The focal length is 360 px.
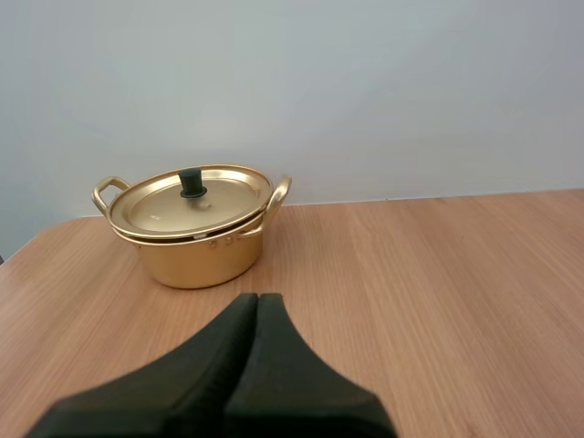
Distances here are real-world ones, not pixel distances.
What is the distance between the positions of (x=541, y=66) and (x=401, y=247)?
0.274 m

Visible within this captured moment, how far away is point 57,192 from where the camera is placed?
1.623ft

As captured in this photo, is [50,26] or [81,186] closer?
[50,26]

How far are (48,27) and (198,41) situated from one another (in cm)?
16.4

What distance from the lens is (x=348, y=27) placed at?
39.3 cm

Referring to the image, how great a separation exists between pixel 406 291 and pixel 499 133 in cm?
26.8

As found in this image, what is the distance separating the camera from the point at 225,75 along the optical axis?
41.7 cm

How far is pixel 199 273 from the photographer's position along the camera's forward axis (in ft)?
1.117

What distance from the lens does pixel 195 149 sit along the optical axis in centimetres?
46.5

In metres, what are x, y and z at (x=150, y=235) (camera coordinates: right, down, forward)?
(-0.128, 0.015, 0.305)

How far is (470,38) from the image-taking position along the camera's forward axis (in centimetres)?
40.0

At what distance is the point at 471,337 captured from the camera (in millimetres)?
284

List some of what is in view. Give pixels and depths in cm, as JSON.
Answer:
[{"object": "pot", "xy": [193, 247], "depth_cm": 31.8}]

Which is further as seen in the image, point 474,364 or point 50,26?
point 50,26

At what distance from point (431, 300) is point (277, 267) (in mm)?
155

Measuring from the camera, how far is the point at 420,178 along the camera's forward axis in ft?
1.600

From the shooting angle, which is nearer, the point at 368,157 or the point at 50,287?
the point at 50,287

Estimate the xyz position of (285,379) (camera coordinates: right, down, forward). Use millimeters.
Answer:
(-2, 28, 62)
